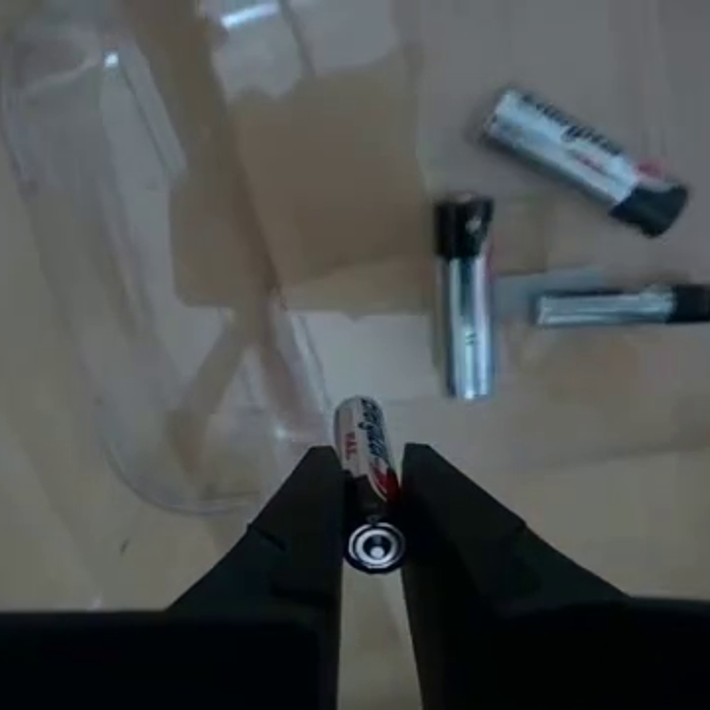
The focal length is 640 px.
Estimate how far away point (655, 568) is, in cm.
18.6
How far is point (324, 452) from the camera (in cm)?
10.1
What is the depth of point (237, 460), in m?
0.18
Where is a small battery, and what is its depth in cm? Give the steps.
Location: (531, 129)
Endpoints: (493, 111), (677, 214)
Apparent span = √((677 − 493)² + (214 − 111)²) = 211 px
True span ≈ 4.8 cm
Distance from the camera = focal length × true span / apparent span = 640 × 4.8 / 211 = 14.6 cm
